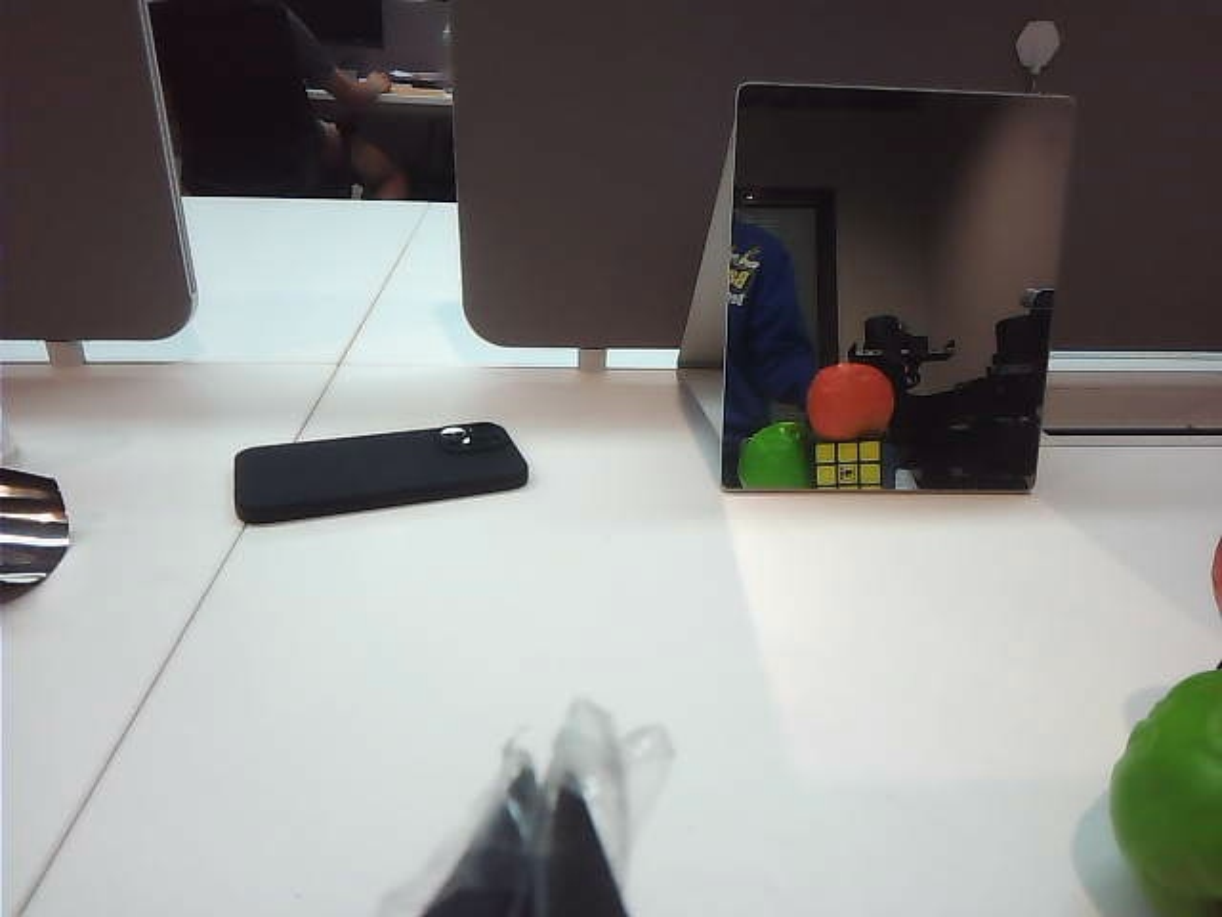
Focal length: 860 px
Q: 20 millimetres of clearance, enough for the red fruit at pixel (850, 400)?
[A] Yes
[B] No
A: B
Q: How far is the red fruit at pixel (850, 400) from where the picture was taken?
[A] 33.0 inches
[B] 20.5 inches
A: B
